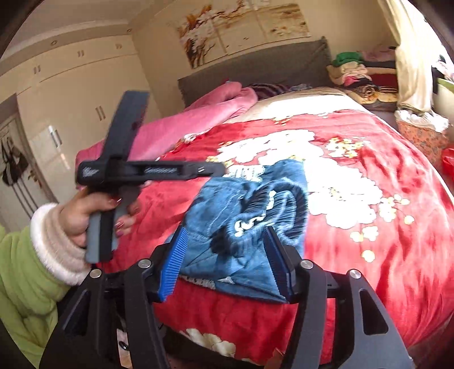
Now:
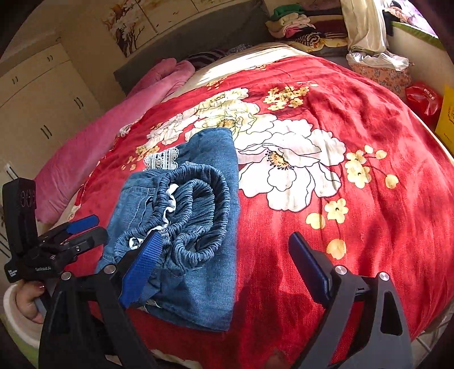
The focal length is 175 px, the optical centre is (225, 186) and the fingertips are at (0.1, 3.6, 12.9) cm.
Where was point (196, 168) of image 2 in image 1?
[291, 183]
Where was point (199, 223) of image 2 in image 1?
[282, 222]
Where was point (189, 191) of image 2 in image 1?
[283, 198]
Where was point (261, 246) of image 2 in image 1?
[321, 246]
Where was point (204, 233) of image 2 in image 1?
[288, 230]
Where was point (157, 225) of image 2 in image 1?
[257, 215]
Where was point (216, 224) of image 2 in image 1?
[298, 225]
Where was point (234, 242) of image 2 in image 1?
[304, 240]
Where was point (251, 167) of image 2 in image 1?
[315, 195]
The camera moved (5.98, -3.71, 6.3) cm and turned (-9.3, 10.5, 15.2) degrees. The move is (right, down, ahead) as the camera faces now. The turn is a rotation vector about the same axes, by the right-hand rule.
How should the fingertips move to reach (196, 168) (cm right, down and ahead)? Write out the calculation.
In image 1: (291, 183)
Lens distortion: too large to triangulate
Depth ~ 15.7 cm
Right of the camera = (x - centre x) * depth / focal length = (196 - 225) * 15.7 / 175 = -2.6 cm
Down from the camera = (y - centre y) * depth / focal length = (168 - 186) * 15.7 / 175 = -1.6 cm
From the fingertips = (right, down, depth) - fingertips = (-2.6, -1.6, 15.7) - (0.1, 3.6, 12.9) = (-2.7, -5.2, 2.8) cm
Would closing now pinch that exact spot? no
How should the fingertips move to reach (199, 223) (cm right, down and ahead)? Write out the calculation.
In image 1: (282, 222)
Lens distortion: too large to triangulate
Depth ~ 14.2 cm
Right of the camera = (x - centre x) * depth / focal length = (199 - 225) * 14.2 / 175 = -2.1 cm
Down from the camera = (y - centre y) * depth / focal length = (223 - 186) * 14.2 / 175 = 3.0 cm
From the fingertips = (right, down, depth) - fingertips = (-2.1, 3.0, 14.2) - (0.1, 3.6, 12.9) = (-2.2, -0.6, 1.3) cm
Would closing now pinch that exact spot? maybe
